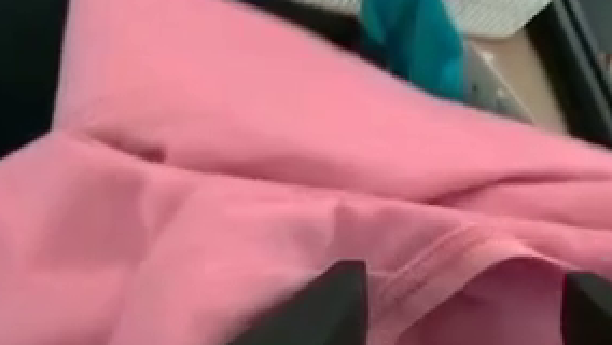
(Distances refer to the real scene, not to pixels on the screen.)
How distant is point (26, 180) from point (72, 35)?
0.040m

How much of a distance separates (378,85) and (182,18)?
0.042 m

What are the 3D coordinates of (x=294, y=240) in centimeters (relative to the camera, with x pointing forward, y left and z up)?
(10.5, 0.1, -1.0)

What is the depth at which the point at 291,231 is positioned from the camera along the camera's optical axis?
0.106 metres

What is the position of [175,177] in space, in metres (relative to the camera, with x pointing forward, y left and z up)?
(0.111, 0.020, -0.001)

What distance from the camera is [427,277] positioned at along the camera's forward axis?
0.355 feet

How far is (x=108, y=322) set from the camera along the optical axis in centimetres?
10.1

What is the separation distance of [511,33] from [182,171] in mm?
248

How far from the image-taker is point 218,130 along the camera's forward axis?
12.0 cm

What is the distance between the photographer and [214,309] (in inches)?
3.71

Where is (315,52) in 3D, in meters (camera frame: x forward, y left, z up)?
(0.151, -0.003, 0.025)

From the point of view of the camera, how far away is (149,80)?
127 millimetres

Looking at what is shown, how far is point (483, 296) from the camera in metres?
0.115

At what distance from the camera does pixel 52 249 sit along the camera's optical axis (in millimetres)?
105

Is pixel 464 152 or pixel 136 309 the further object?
pixel 464 152

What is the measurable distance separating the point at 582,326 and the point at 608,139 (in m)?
0.226

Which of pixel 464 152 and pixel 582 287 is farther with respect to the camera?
pixel 464 152

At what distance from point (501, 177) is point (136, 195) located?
63 mm

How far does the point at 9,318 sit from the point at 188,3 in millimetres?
77

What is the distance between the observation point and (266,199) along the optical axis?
0.360 feet
